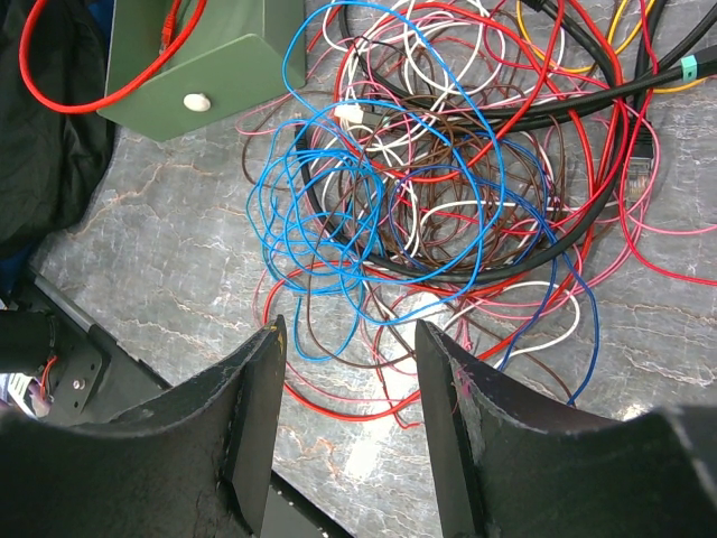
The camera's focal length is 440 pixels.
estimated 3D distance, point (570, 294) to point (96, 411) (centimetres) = 42.1
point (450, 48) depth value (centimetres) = 31.0
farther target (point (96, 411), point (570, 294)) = point (96, 411)
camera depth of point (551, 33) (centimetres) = 27.8
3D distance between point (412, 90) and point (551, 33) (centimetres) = 9.5
